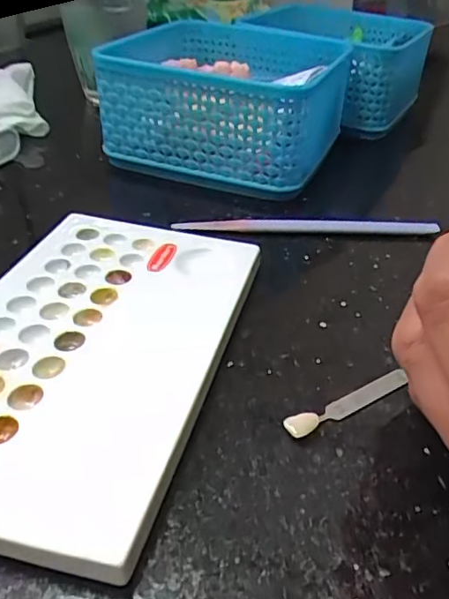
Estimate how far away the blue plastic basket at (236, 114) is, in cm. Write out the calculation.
Endpoints: (95, 83), (341, 126)
True size ≈ 16.3 cm
Size in the image = sqrt((341 - 95)^2 + (126 - 83)^2) = 250 px
Focal length ≈ 540 px
Depth = focal length * true size / size in the image = 540 * 16.3 / 250 = 35.2 cm
